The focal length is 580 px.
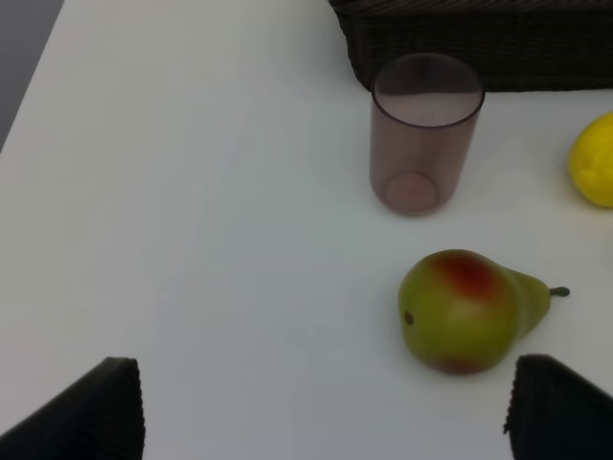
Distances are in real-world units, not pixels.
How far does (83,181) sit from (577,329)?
0.319m

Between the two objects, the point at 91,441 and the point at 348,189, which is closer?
the point at 91,441

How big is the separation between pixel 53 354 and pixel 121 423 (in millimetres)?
250

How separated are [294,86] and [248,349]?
8.22 inches

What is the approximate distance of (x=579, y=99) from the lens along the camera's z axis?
0.423 metres

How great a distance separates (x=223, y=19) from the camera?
1.588ft

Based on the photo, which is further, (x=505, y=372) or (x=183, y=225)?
(x=183, y=225)

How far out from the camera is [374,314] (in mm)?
335

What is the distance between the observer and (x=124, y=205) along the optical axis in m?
0.382

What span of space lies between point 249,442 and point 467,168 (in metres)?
0.223

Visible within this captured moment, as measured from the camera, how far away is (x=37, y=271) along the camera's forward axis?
35.7 cm

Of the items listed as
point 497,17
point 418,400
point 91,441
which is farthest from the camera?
point 497,17

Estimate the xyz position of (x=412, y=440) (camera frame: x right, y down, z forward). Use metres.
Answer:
(0.054, 0.108, 0.297)

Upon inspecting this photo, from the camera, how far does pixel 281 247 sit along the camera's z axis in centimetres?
36.1

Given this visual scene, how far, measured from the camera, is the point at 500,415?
0.303 metres

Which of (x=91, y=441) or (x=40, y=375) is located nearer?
(x=91, y=441)

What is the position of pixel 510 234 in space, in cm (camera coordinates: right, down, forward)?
(12.7, 0.5, 36.3)

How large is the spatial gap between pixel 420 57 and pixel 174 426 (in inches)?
9.40

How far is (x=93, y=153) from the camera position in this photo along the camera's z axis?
0.407m

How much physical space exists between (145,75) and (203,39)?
0.189ft

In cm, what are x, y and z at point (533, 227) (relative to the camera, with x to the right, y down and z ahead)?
(14.2, 0.1, 36.5)

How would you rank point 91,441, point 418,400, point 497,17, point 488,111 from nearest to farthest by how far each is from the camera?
point 91,441 → point 418,400 → point 497,17 → point 488,111

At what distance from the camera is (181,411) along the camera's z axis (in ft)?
1.009
